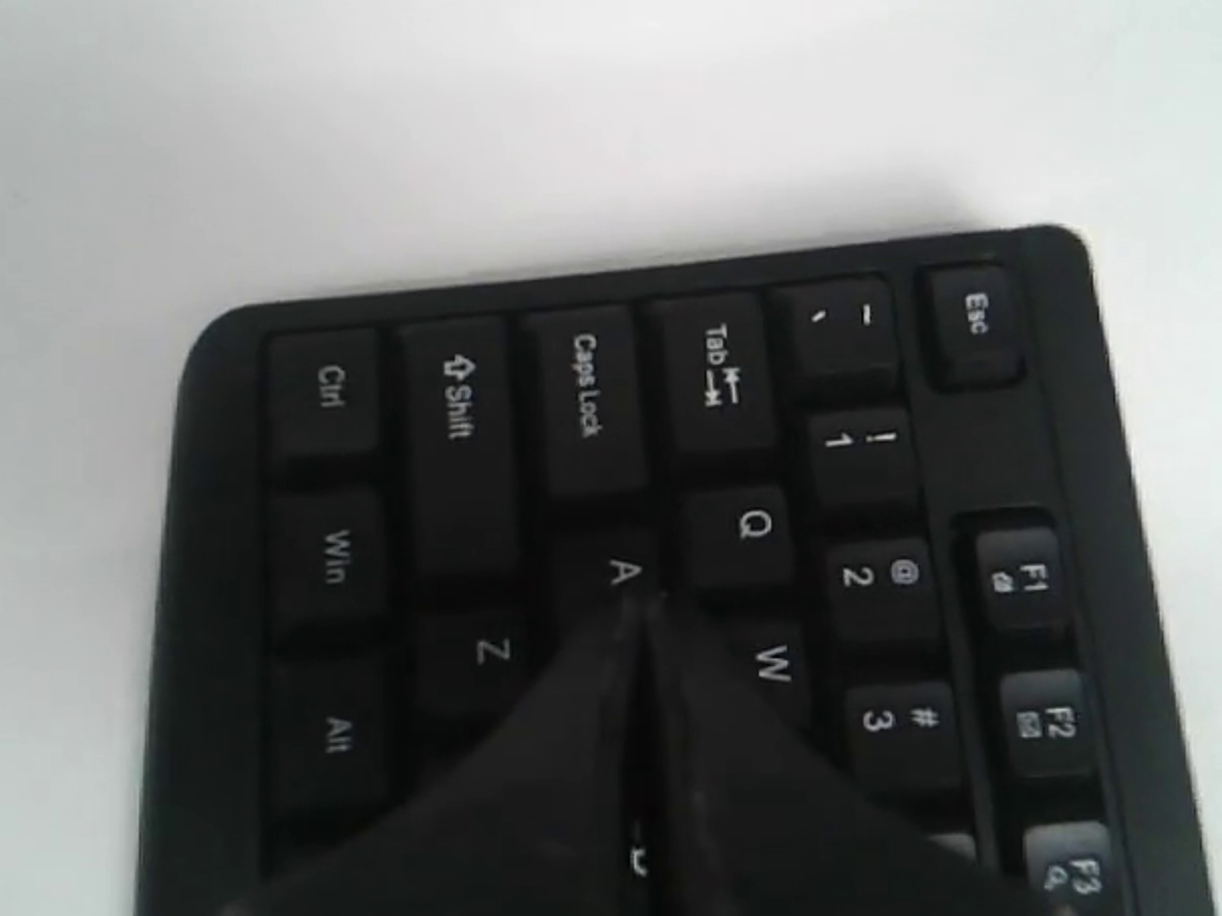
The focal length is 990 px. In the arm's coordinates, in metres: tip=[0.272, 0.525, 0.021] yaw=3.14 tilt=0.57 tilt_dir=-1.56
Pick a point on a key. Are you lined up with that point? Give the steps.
Key: pixel (627, 572)
Spot straight below the gripper: (634, 709)
Gap right in the image ≈ -0.002 m
Gap up in the image ≈ 0.019 m
Image right, in the arm's axes = (cos(yaw), sin(yaw)) = (cos(3.14), sin(3.14)) = (-1.000, 0.002)
Image up, in the arm's axes = (-sin(yaw), cos(yaw)) = (-0.002, -1.000)
Move = gap right · image right + gap up · image up = -0.002 · (-1.000, 0.002) + 0.019 · (-0.002, -1.000) = (0.002, -0.019) m
New position = tip + move = (0.272, 0.525) + (0.002, -0.019) = (0.274, 0.506) m
Length of the move = √(0.002² + (-0.019)²) = 0.019 m
Lined up (within 0.02 m)? 0.019 < 0.02, so yes
